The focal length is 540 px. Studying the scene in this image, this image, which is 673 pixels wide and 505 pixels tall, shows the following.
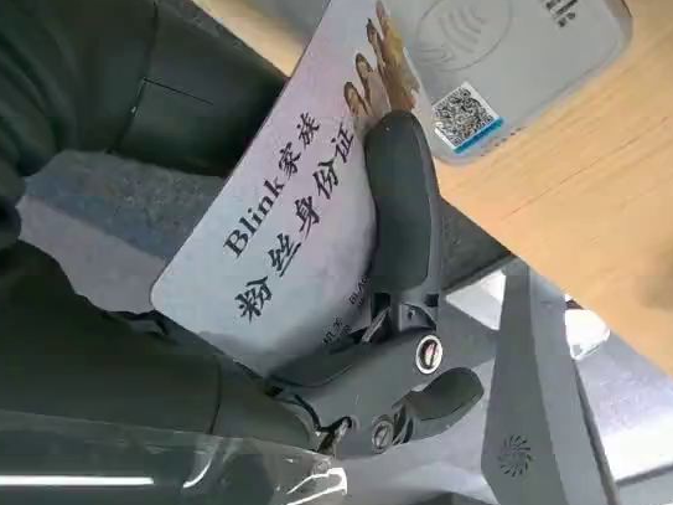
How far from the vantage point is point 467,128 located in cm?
20.5

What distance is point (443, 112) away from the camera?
0.653 feet

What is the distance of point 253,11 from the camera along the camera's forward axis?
211mm

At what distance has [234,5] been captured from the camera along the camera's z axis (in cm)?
20.9

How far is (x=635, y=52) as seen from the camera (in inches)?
8.31

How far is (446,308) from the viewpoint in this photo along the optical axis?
58.45 inches

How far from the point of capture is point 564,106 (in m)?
0.231

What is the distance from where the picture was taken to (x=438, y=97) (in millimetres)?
194

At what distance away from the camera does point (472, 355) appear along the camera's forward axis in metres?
1.690
